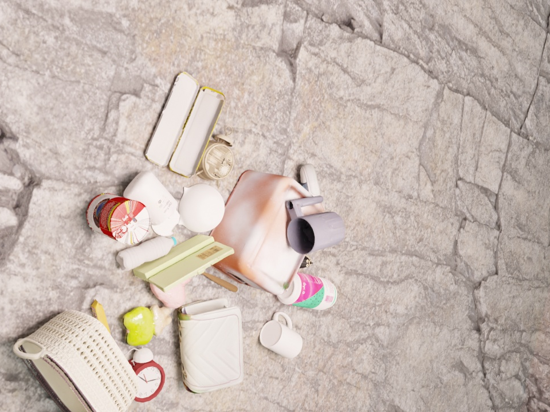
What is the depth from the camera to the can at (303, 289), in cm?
140.4
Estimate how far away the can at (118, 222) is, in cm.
103.8
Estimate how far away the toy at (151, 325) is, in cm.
115.7
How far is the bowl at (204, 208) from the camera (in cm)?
120.0
